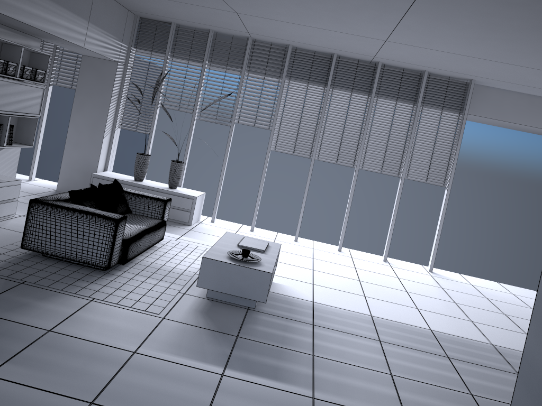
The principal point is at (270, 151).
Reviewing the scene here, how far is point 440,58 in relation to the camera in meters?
6.25

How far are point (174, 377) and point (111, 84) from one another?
5.49 m

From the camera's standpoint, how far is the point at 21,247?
4.37 meters

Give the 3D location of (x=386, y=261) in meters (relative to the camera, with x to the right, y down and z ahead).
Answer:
(1.81, 1.73, 7.33)

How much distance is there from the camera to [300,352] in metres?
3.59

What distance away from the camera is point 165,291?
14.0 feet

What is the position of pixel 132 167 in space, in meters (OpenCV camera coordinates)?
(-5.73, 0.67, 19.25)

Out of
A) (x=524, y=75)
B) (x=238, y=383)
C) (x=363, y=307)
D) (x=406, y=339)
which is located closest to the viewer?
(x=238, y=383)

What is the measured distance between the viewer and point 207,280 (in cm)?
422

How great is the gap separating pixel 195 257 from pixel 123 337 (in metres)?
2.22

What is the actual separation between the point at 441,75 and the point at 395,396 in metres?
5.37

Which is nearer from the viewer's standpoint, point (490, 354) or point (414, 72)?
point (490, 354)

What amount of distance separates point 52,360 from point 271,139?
16.6 ft

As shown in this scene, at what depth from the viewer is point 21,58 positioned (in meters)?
5.56

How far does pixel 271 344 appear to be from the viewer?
3632 millimetres

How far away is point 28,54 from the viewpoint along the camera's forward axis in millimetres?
6099

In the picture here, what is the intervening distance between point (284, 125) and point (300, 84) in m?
0.71

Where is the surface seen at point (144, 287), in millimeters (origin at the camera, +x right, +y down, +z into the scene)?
(-1147, 1238, 4238)

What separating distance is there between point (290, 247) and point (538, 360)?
5.95 m

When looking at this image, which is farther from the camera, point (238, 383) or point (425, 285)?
point (425, 285)

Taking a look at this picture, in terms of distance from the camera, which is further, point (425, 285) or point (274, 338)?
point (425, 285)

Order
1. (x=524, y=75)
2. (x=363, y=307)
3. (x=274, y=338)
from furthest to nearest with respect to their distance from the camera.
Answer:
(x=524, y=75) → (x=363, y=307) → (x=274, y=338)

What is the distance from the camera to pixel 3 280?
377cm
